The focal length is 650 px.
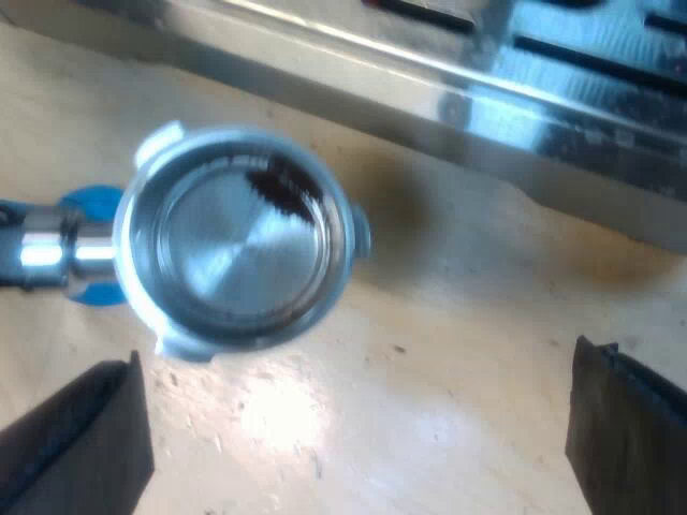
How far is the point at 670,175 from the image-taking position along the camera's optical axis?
0.606 ft

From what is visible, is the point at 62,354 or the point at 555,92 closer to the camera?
the point at 555,92

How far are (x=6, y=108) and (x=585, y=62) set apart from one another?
9.78 inches

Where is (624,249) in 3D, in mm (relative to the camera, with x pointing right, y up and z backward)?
(99, 7, -240)

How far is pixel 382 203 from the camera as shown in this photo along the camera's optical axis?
0.855 feet

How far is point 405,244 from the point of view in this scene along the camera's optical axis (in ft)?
0.847

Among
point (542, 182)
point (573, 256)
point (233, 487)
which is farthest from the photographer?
point (233, 487)

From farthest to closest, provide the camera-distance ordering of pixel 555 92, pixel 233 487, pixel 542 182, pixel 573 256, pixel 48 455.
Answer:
pixel 233 487 → pixel 573 256 → pixel 542 182 → pixel 555 92 → pixel 48 455

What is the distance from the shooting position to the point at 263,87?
0.777 ft

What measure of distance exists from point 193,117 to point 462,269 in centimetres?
13.0

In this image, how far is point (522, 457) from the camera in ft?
0.812

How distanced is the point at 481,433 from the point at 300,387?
74 mm

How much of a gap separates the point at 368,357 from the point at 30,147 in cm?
17.9

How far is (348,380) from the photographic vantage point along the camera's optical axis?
26.3cm

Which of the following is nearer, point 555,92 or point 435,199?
point 555,92

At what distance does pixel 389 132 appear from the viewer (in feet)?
0.775

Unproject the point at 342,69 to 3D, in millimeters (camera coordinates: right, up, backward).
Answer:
(-3, 63, -208)

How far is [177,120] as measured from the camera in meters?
0.280

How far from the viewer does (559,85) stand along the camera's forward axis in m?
0.189

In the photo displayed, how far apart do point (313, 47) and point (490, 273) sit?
0.105 m

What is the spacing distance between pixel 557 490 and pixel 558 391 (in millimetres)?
37

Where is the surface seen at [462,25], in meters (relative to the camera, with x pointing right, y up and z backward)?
(0.033, 0.073, -0.197)
